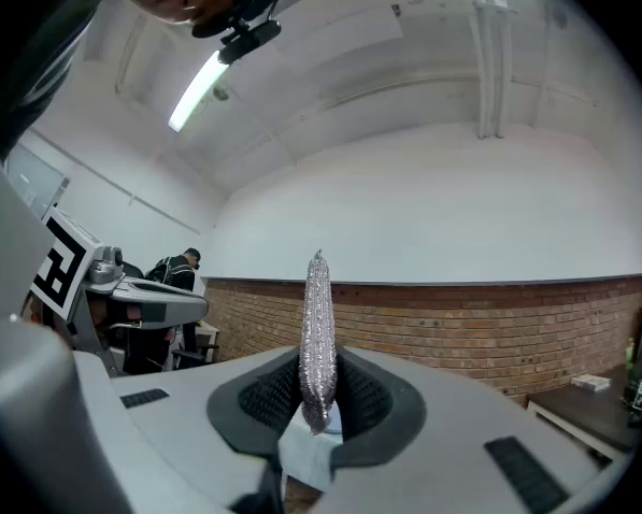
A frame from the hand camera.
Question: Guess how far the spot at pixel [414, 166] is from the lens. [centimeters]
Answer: 116 centimeters

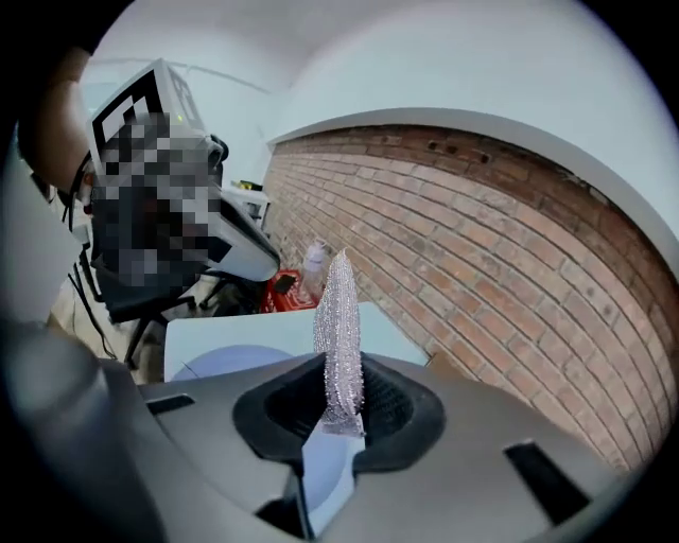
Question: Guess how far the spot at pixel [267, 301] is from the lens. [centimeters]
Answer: 91 centimeters

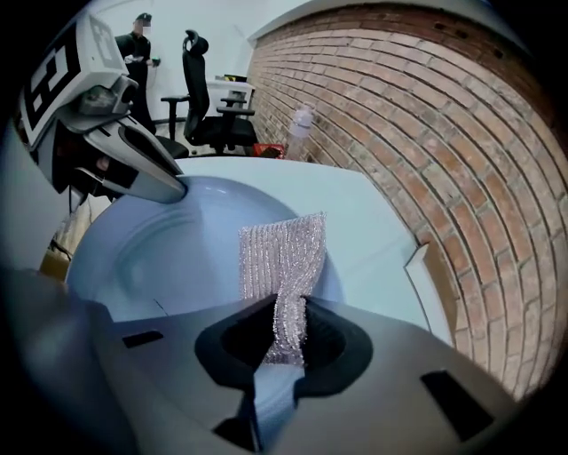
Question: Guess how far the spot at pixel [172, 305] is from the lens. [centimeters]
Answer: 9 centimeters

